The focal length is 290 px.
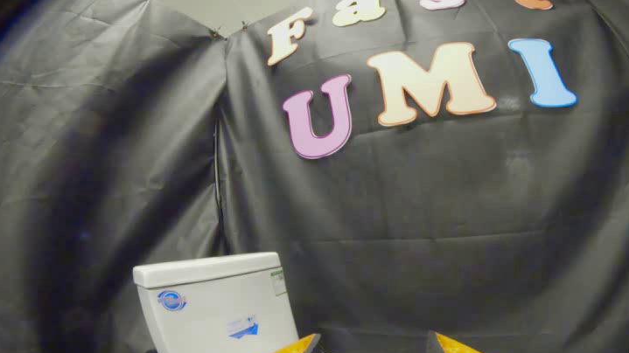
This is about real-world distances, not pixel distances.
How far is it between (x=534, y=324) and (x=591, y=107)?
78.1 cm

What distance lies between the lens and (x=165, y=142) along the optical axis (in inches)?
37.27

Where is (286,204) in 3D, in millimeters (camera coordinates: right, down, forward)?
(-102, 111, 1032)

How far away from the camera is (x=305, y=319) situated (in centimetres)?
94.6

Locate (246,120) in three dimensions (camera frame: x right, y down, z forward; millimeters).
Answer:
(-297, -281, 1190)

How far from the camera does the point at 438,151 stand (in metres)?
0.752

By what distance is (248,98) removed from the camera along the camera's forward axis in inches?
47.74

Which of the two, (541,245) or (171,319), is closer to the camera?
(171,319)

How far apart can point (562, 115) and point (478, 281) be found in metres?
0.620

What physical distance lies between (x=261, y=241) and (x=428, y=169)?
2.179 ft

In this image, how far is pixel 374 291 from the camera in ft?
2.661

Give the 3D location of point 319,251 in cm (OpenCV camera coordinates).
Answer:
(1.3, 28.6, 93.7)

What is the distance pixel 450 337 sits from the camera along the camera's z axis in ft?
2.134

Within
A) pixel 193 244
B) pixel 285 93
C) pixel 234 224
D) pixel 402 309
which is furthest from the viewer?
pixel 285 93

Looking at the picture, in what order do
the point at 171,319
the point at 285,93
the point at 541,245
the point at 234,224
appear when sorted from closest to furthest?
1. the point at 171,319
2. the point at 541,245
3. the point at 234,224
4. the point at 285,93

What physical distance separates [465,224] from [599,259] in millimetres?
433

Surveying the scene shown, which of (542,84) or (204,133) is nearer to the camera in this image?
(542,84)

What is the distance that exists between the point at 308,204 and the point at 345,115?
0.365 metres

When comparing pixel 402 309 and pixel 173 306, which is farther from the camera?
pixel 402 309

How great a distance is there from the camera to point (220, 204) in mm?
1005

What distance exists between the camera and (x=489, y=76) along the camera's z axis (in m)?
0.703

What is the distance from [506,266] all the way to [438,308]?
24.6 centimetres

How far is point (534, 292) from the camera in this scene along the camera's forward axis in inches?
21.44
